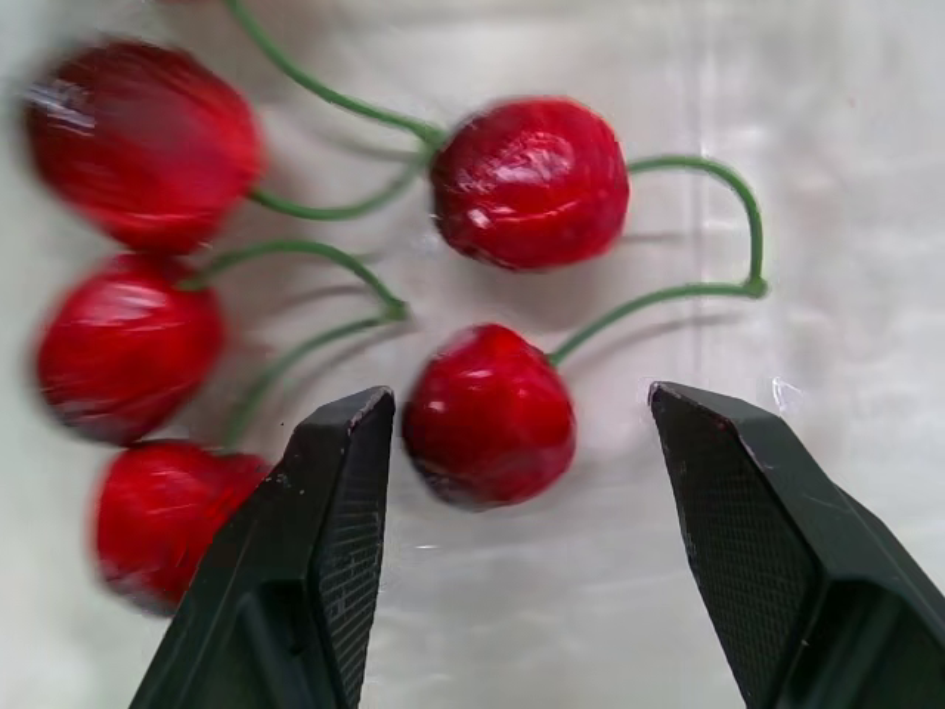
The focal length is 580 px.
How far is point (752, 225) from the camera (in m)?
0.109
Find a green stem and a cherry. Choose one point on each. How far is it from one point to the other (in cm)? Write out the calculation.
Green stem: pixel (424, 132), depth ~ 10.0 cm
Cherry: pixel (139, 136), depth ~ 8.1 cm
Gap across the image ~ 4.0 cm
Depth gap = 10.0 - 8.1 = 1.9 cm
Straight-line distance = sqrt(gap across the image**2 + depth gap**2) = sqrt(4.0**2 + 1.9**2) = 4.4 cm
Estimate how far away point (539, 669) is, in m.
0.113
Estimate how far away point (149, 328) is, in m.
0.088
